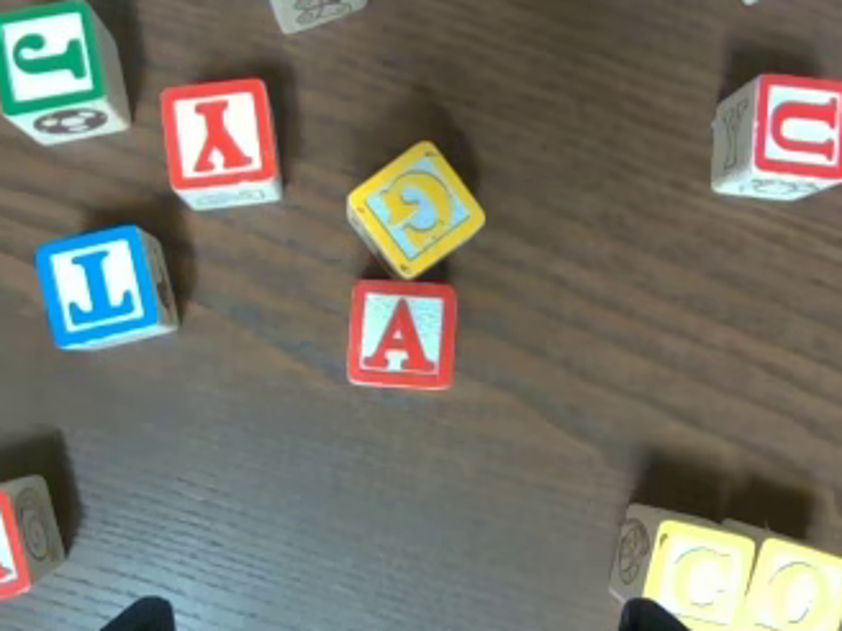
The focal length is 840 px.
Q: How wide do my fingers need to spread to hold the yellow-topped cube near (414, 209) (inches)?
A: 1.3 inches
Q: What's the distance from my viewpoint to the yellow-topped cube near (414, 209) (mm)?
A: 241 millimeters
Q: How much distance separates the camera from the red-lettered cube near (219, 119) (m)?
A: 0.239 meters
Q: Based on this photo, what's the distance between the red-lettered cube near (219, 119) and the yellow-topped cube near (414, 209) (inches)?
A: 2.4 inches
